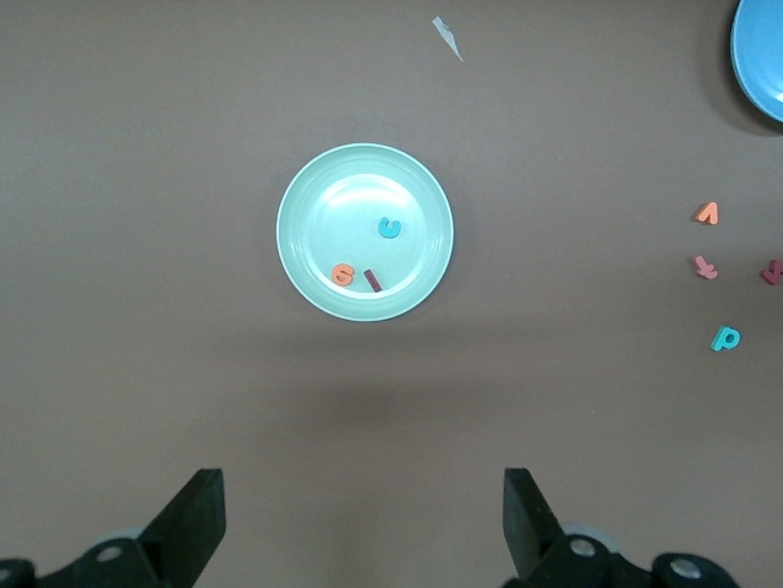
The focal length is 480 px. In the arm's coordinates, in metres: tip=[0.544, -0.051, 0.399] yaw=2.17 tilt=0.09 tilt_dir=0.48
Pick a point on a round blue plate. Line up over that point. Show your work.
Round blue plate: at (344, 205)
Where the gripper would land: (390, 292)
Offset right in the picture ≈ -0.050 m
Offset up in the picture ≈ 0.101 m
Picture right, in the arm's axes = (cos(yaw), sin(yaw)) = (cos(2.17), sin(2.17)) = (-0.564, 0.826)
Picture up, in the arm's axes = (-sin(yaw), cos(yaw)) = (-0.826, -0.564)
Move = offset right · picture right + offset up · picture up = -0.050 · (-0.564, 0.826) + 0.101 · (-0.826, -0.564) = (-0.055, -0.098) m
New position = tip + move = (0.544, -0.051) + (-0.055, -0.098) = (0.489, -0.149) m
Distance to move = √((-0.055)² + (-0.098)²) = 0.112 m
Lined up before the move (within 0.02 m)? 0.112 ≥ 0.02, so no
